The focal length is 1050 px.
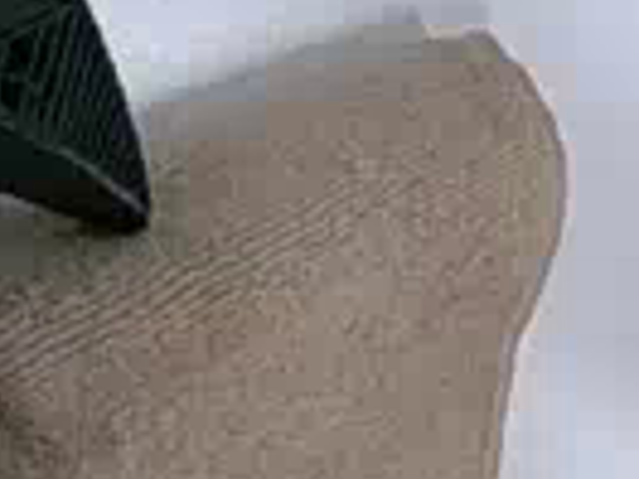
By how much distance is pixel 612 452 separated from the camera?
48.4cm

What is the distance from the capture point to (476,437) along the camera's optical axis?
0.341 m

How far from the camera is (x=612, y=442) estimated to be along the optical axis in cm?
48.1

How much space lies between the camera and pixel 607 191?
405mm

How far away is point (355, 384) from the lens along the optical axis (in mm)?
289

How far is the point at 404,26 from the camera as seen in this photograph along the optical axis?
0.300 metres

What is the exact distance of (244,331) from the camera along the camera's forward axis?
0.253 m

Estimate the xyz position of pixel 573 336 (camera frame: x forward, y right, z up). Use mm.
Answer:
(416, 104, -39)

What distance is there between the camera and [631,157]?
41.1cm

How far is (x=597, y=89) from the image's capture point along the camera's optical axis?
37.7 cm
